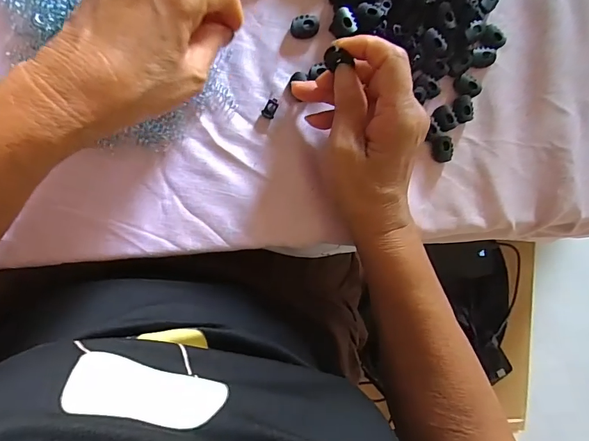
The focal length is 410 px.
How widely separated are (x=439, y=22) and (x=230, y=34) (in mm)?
171

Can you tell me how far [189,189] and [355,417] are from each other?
0.646 ft

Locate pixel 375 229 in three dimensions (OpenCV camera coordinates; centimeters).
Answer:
(5.6, 0.6, 28.5)

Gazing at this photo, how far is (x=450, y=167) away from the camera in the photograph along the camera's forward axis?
13.91 inches

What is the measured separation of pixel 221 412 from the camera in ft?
0.685

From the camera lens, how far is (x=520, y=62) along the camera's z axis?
35.4 centimetres

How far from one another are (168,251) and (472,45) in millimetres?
303

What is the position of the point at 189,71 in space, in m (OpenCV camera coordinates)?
(-0.061, -0.086, 0.236)

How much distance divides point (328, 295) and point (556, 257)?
68.24 inches

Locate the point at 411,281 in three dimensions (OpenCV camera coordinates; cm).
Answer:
(8.2, 4.3, 28.7)

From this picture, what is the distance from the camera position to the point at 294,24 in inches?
12.65

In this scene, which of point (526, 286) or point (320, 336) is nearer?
point (320, 336)

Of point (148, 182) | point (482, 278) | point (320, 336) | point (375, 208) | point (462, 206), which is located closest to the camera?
point (375, 208)

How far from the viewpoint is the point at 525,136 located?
14.06 inches

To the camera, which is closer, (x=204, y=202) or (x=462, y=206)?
(x=204, y=202)

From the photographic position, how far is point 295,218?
0.333 m

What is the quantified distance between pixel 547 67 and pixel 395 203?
0.206m

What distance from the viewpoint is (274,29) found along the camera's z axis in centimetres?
32.7

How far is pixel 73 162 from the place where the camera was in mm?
298

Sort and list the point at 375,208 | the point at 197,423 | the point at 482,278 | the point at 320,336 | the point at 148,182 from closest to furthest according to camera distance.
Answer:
the point at 197,423, the point at 375,208, the point at 148,182, the point at 320,336, the point at 482,278

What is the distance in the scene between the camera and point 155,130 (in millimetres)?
306

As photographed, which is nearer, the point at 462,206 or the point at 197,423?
the point at 197,423

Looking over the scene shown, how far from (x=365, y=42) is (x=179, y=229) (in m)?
0.188
